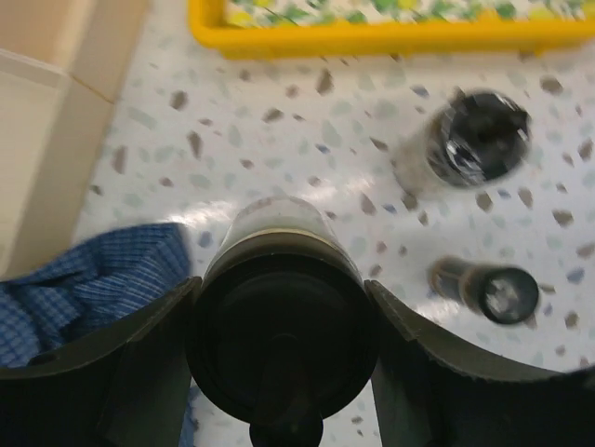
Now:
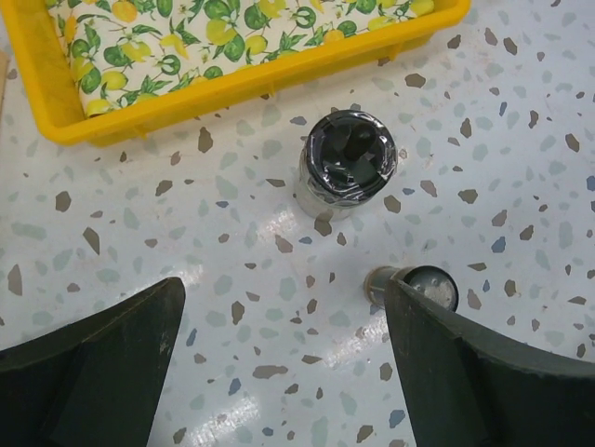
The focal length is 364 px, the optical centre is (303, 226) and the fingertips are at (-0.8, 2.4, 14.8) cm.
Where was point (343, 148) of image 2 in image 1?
[479, 127]
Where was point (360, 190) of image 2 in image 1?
[481, 174]
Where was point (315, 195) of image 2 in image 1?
[429, 165]
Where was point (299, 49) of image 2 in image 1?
[451, 20]
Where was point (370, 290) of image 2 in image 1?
[437, 274]
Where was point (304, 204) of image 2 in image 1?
[402, 173]
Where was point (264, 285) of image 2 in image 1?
[337, 237]
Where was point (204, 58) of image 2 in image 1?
[351, 1]
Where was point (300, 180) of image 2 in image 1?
[411, 148]
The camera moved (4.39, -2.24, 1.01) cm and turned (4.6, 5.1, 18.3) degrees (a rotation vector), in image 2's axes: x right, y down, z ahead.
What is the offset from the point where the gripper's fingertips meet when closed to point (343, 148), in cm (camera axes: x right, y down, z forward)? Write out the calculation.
Match in image 1: (479, 127)
Lens distortion: small
Corrected for the turn = (479, 127) rotated by (-4.6, -5.1, -18.3) degrees = (405, 118)
Parallax in x = 405 − 343 = 62 px
Pixels from centre = 405 − 303 = 102 px
Depth = (focal length × move right − pixels from centre × move ahead) ÷ parallax = (364 × 4.39 − 102 × 1.01) ÷ 62 = (1597.96 − 103.02) ÷ 62 = 1494.94 ÷ 62 = 24.1 cm
Right of the camera = (x − centre x) × depth ÷ focal length = (343 − 303) × 24.1 ÷ 364 = 2.6 cm
Down from the camera = (y − centre y) × depth ÷ focal length = (148 − 226) × 24.1 ÷ 364 = -5.2 cm
Offset = (right, down, depth) − fingertips = (2.6, -5.2, 24.1) − (-0.8, 2.4, 14.8) = (3.4, -7.6, 9.3) cm
Is that point where the fingertips would close? no
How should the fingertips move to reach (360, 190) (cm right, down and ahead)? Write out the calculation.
Match in image 1: (481, 174)
Lens distortion: small
Corrected for the turn = (481, 174) rotated by (-4.6, -5.1, -18.3) degrees = (422, 159)
Parallax in x = 422 − 360 = 62 px
Pixels from centre = 422 − 303 = 119 px
Depth = (focal length × move right − pixels from centre × move ahead) ÷ parallax = (364 × 4.39 − 119 × 1.01) ÷ 62 = (1597.96 − 120.19) ÷ 62 = 1477.77 ÷ 62 = 23.8 cm
Right of the camera = (x − centre x) × depth ÷ focal length = (360 − 303) × 23.8 ÷ 364 = 3.7 cm
Down from the camera = (y − centre y) × depth ÷ focal length = (190 − 226) × 23.8 ÷ 364 = -2.4 cm
Offset = (right, down, depth) − fingertips = (3.7, -2.4, 23.8) − (-0.8, 2.4, 14.8) = (4.5, -4.8, 9.0) cm
Is that point where the fingertips would close? no
